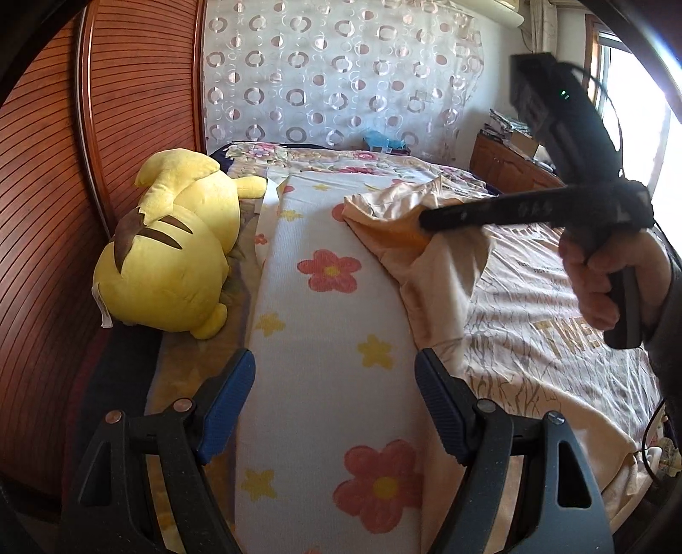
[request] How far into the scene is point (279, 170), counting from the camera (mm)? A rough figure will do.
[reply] 1010 mm
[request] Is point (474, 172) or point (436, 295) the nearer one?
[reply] point (436, 295)
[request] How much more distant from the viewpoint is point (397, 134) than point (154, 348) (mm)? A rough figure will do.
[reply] 1411 mm
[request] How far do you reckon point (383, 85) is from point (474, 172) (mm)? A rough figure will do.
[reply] 1082 mm
